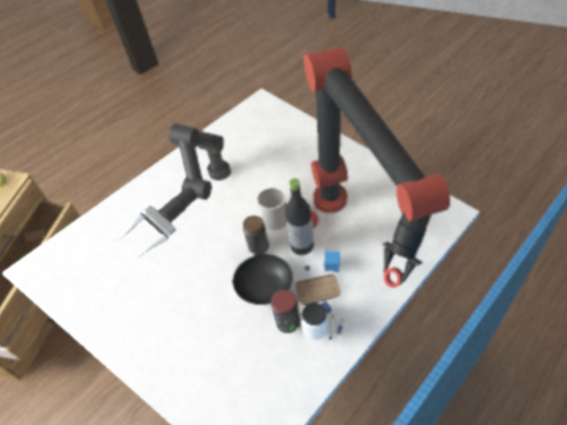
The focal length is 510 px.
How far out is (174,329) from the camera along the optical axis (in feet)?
4.93

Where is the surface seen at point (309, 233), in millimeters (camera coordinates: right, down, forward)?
(78, 64, 1551)

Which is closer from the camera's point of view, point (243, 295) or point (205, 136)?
point (243, 295)

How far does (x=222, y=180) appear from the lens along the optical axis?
184.8 centimetres

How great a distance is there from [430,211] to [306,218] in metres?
0.45

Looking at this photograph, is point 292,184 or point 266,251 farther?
point 266,251

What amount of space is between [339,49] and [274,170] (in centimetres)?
63.5

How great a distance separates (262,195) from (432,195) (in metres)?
0.69

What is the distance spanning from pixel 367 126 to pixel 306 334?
60.2cm

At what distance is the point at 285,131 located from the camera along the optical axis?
1987mm

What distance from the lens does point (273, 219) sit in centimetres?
165.1

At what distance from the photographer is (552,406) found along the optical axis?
6.337ft

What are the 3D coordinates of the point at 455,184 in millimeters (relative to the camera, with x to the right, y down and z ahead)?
(954, -161, 2751)

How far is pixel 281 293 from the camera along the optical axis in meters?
1.38

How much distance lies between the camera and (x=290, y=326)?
1.42 meters

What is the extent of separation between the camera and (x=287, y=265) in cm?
155.0

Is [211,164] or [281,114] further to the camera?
[281,114]

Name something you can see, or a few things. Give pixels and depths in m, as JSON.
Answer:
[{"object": "bottle", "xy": [298, 221], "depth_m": 1.485}, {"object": "jar", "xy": [285, 312], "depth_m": 1.354}, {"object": "tray", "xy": [317, 288], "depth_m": 1.535}]
